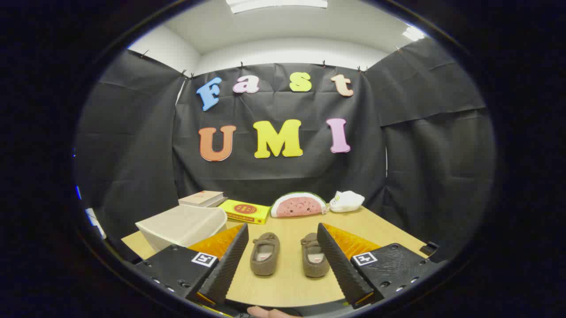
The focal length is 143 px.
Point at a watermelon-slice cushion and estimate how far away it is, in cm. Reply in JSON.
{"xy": [299, 206], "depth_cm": 69.9}
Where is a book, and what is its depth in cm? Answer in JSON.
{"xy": [203, 198], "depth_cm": 68.2}
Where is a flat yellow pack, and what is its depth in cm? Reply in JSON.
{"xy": [244, 210], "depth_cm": 67.2}
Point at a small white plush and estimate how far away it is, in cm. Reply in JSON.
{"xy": [346, 201], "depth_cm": 68.3}
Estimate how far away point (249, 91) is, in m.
1.054
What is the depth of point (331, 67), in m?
1.070
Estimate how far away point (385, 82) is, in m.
0.841
